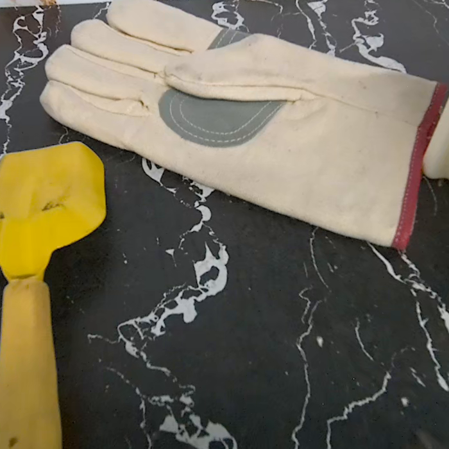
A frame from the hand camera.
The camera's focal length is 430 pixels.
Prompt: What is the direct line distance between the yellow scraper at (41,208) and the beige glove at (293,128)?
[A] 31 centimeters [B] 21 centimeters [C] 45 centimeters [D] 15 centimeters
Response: D

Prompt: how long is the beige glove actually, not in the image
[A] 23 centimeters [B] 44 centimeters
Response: A

